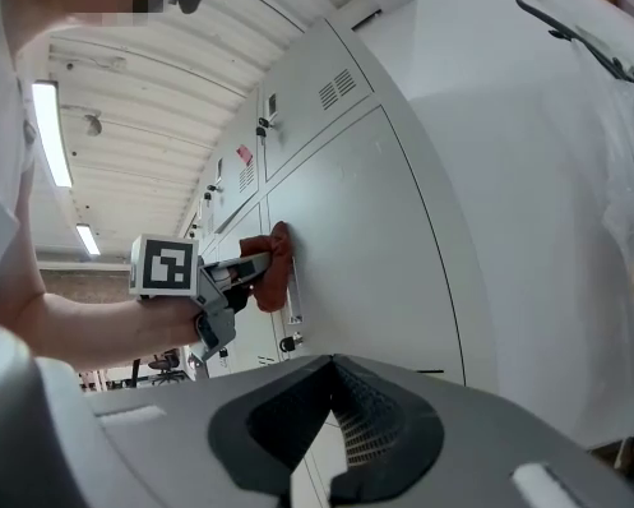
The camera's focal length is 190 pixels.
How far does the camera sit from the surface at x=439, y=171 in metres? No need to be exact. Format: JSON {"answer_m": 0.16}
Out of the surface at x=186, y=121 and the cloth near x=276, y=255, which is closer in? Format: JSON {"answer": "cloth near x=276, y=255"}
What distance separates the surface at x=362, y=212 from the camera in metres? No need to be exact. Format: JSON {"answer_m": 0.22}
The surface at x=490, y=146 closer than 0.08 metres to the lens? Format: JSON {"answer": false}
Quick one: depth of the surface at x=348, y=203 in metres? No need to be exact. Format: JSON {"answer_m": 0.24}
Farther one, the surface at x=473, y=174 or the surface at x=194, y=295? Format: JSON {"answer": "surface at x=194, y=295"}
